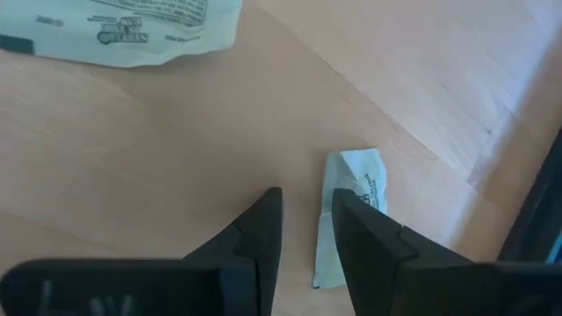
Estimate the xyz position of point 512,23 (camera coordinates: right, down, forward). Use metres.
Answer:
(0.102, -0.059, 0.124)

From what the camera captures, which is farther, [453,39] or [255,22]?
[453,39]

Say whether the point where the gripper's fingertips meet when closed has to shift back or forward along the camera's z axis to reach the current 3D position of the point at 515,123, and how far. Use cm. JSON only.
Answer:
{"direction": "forward", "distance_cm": 2.5}

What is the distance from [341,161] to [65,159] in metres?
0.084

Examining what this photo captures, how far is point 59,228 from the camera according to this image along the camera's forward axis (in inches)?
3.00

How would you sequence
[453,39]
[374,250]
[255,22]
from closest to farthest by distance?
[374,250] → [255,22] → [453,39]

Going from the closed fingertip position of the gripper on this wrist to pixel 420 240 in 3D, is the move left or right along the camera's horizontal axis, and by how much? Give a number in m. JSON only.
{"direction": "right", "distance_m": 0.021}

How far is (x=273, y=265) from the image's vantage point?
0.268 ft

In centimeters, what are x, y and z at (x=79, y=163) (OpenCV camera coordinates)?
(-5.4, 0.2, 7.6)

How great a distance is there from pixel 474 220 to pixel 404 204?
0.147 feet

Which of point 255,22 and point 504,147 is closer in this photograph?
point 255,22

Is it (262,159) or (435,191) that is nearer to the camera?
(262,159)

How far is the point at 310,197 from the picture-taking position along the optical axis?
10.1 centimetres

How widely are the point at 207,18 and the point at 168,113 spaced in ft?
0.098

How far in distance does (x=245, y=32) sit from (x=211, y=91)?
0.021 m

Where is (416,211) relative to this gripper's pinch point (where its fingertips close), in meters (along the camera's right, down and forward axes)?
(0.047, 0.004, 0.010)

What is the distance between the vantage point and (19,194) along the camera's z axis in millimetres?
72

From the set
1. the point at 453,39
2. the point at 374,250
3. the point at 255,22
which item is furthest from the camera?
the point at 453,39

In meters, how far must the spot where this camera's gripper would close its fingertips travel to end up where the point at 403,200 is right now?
0.040

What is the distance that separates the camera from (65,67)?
72 mm

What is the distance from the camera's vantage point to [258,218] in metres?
0.077

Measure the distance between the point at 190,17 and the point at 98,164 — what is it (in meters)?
0.048

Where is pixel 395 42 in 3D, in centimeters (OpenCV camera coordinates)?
(4.2, -4.3, 10.5)

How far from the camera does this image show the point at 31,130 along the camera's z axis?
0.071 meters

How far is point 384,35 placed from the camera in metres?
0.103

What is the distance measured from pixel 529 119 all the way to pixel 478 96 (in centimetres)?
3.9

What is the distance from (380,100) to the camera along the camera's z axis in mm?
106
